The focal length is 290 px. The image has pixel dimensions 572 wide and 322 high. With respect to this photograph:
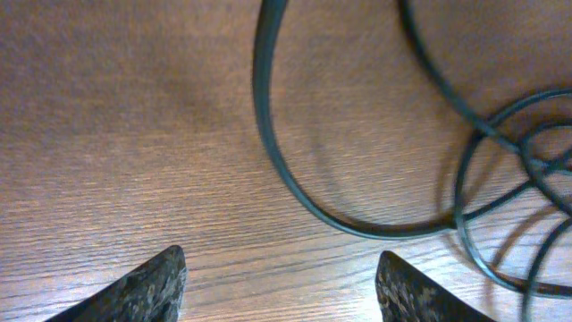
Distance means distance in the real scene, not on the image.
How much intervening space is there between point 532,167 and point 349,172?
0.12m

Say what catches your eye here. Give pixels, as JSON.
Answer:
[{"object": "single curved strand", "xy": [259, 98]}]

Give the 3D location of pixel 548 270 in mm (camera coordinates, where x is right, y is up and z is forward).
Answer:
(177, -74, 195)

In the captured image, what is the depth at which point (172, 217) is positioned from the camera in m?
0.16

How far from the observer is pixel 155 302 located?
71 millimetres

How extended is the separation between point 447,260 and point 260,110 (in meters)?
0.15

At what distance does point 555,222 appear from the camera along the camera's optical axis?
19.2 centimetres

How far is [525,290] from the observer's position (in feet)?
0.63

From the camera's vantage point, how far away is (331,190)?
0.17 metres

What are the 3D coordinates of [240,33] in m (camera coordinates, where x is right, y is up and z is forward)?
(-0.024, 0.068, 0.154)

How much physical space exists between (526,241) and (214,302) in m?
0.20

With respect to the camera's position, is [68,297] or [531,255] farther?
[531,255]

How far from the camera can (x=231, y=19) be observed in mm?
153

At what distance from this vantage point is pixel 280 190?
16.4cm

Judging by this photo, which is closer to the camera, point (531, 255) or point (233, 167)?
point (233, 167)

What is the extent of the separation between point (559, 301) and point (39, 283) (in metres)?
0.32

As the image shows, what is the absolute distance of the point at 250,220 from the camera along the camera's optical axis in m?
0.16
